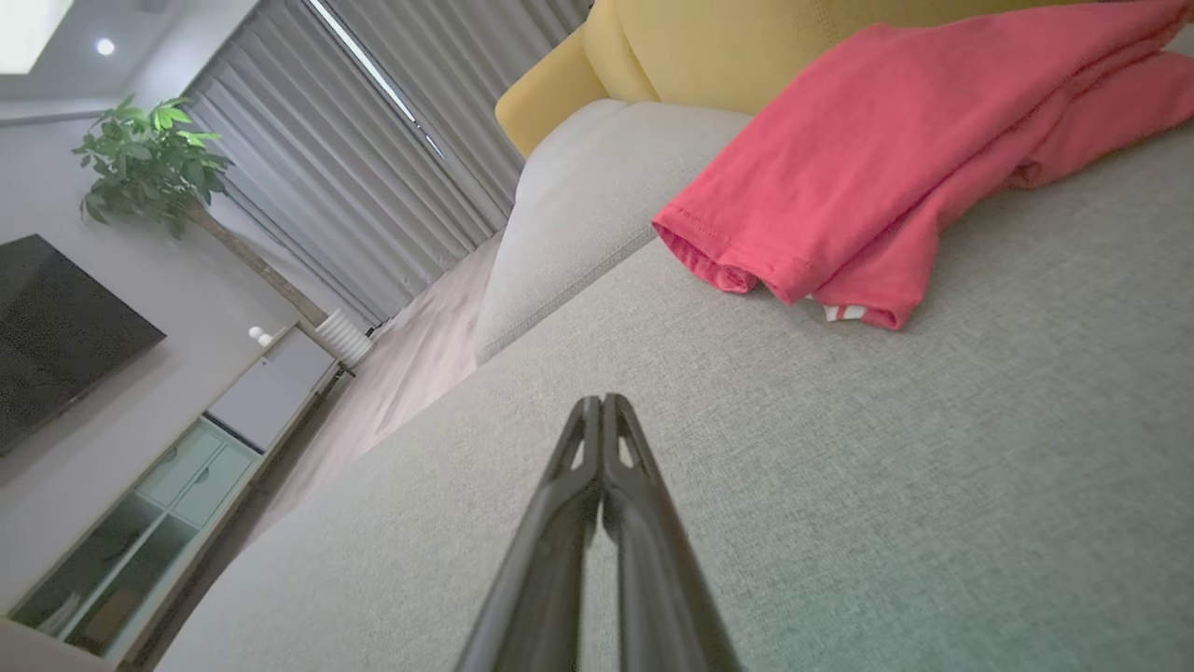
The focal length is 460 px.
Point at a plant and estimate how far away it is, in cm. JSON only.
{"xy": [149, 159], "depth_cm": 244.7}
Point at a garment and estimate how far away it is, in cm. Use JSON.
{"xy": [886, 167], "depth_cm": 20.1}
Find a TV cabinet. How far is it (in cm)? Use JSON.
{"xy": [186, 467], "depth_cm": 188.4}
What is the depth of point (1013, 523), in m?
0.125
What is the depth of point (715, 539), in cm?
17.3
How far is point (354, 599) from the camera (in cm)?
28.7
